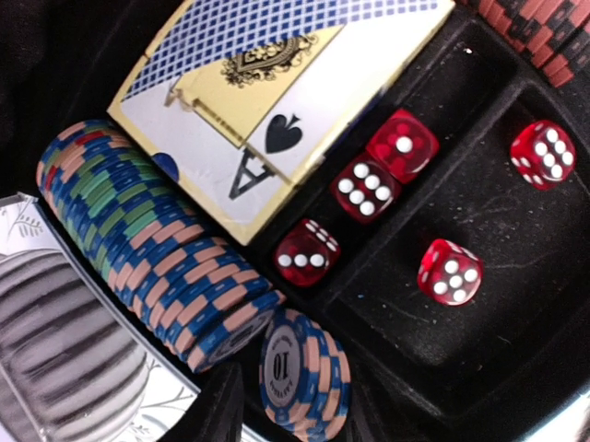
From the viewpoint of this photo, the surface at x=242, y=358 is 0.10 m away.
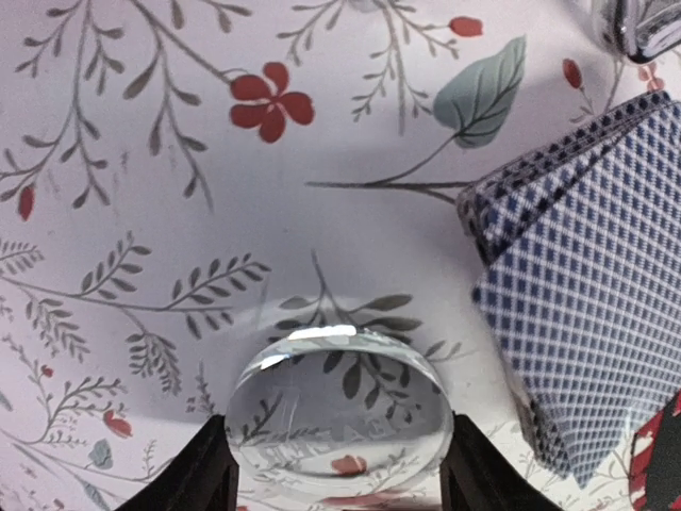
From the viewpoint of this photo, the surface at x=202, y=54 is 0.07 m away.
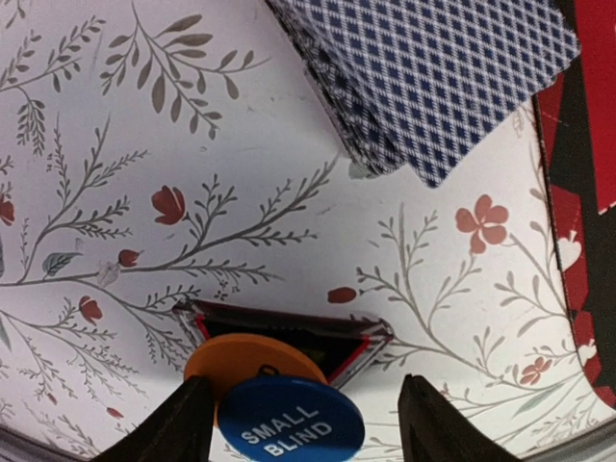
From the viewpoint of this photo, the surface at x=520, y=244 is 0.09 m away.
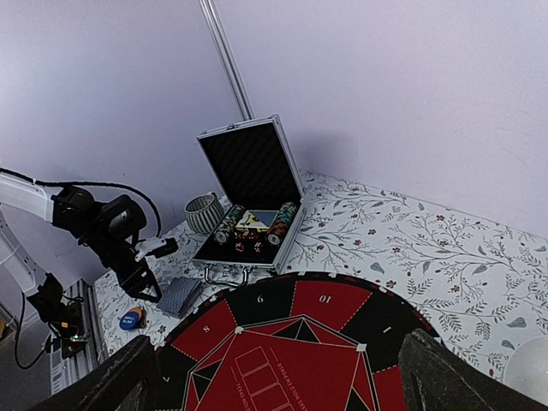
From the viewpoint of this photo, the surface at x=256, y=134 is 0.60 m away.
